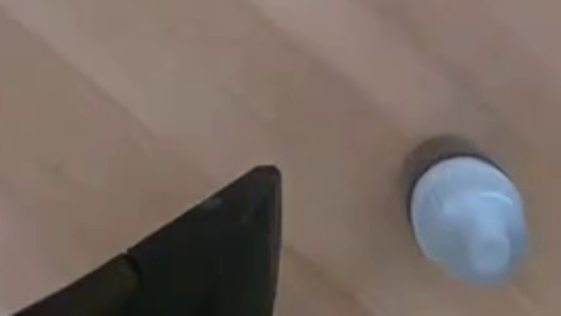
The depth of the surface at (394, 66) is 0.134 meters.
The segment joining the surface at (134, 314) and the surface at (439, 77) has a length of 0.085 meters.
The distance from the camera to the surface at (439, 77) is 0.133 meters.
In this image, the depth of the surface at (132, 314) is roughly 0.067 meters.
